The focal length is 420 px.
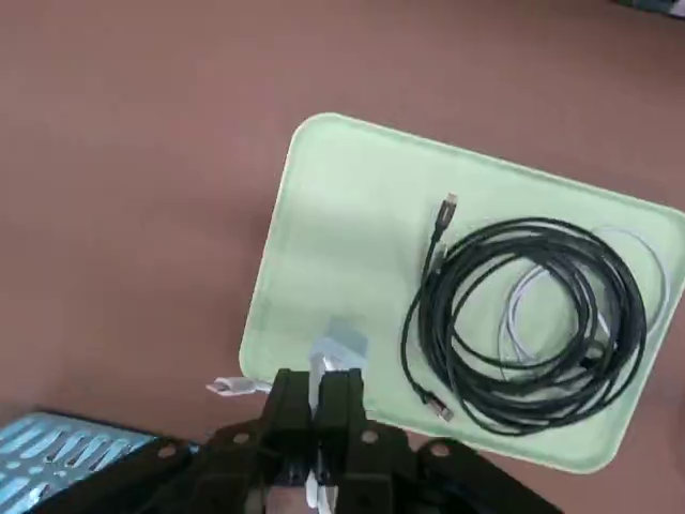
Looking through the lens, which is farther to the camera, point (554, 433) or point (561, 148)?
point (554, 433)

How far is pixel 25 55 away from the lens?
36.5cm

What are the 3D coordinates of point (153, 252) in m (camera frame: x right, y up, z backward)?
(-0.181, 0.009, -0.389)

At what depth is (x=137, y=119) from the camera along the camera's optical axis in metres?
0.371

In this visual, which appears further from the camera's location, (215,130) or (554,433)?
(554,433)

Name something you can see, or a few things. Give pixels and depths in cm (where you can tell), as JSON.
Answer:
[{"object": "plug block", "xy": [340, 346]}, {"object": "green tray", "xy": [344, 225], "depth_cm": 38.1}]

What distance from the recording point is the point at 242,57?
0.361m

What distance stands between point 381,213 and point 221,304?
0.573 ft

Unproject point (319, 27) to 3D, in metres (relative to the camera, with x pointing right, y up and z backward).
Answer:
(-0.023, 0.203, -0.356)

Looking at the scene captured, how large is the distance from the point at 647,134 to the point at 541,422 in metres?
0.280

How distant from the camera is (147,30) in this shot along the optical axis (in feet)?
1.179

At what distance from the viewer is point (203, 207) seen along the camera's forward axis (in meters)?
0.381

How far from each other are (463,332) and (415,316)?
0.159 feet

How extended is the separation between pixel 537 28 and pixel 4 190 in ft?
1.649

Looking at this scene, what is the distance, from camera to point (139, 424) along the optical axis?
416 mm

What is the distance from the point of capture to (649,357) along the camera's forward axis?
15.24 inches

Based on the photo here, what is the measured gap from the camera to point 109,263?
391 mm
